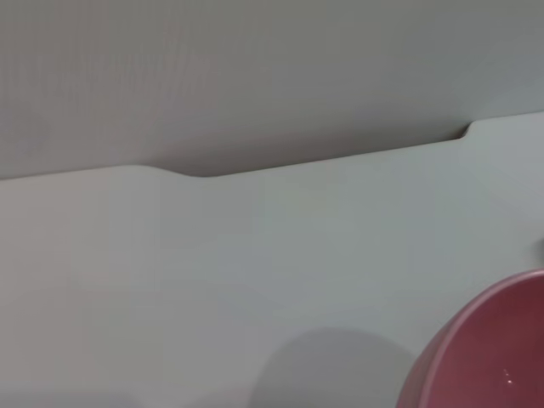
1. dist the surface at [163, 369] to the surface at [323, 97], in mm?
255 mm.
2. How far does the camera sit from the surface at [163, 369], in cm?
28.5 cm.
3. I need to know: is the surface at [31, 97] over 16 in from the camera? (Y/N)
N.
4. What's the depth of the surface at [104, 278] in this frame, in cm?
31.4 cm.
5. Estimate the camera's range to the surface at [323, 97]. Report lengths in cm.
43.3 cm.
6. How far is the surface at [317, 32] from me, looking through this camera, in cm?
37.5 cm.
